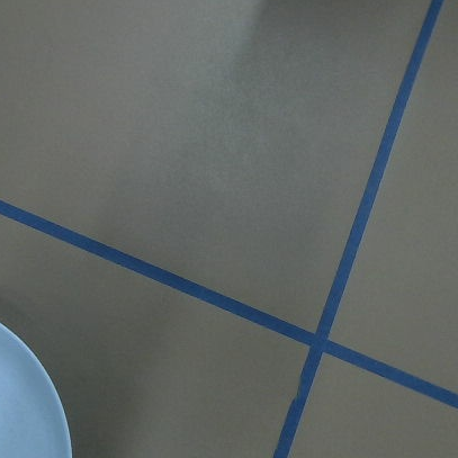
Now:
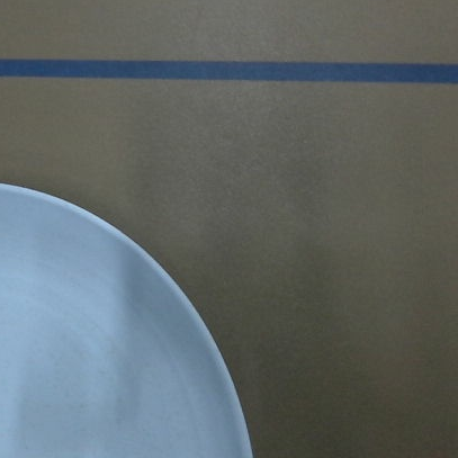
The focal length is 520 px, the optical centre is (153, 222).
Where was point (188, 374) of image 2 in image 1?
[55, 450]
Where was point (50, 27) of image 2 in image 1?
[51, 198]
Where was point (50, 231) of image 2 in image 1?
[8, 346]
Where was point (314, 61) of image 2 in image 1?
[195, 284]
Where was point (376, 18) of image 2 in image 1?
[240, 270]
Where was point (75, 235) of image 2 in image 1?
[21, 355]
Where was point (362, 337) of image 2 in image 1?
[153, 454]
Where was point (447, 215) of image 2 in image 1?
[224, 404]
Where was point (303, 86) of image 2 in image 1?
[182, 298]
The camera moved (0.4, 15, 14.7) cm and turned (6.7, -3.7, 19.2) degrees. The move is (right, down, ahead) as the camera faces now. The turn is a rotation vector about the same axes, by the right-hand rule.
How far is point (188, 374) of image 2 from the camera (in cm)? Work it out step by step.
Match in image 1: (55, 450)
Lens distortion: small
Without the rotation = (55, 450) rotated by (-6.7, 3.7, -19.2) degrees = (179, 540)
Shift in y = 540 - 374 = 166 px
Pixels from centre = 540 - 222 = 318 px
Depth = (focal length × move down - pixels from centre × move ahead) / shift = (520 × 15 - 318 × 14.7) / 166 = (7800 - 4674.6) / 166 = 3125.4 / 166 = 18.8 cm
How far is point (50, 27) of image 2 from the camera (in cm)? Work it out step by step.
Match in image 1: (51, 198)
Lens distortion: small
Without the rotation = (51, 198) rotated by (-6.7, 3.7, -19.2) degrees = (92, 287)
Shift in y = 287 - 27 = 260 px
Pixels from centre = 287 - 222 = 65 px
Depth = (focal length × move down - pixels from centre × move ahead) / shift = (520 × 15 - 65 × 14.7) / 260 = (7800 - 955.5) / 260 = 6844.5 / 260 = 26.3 cm
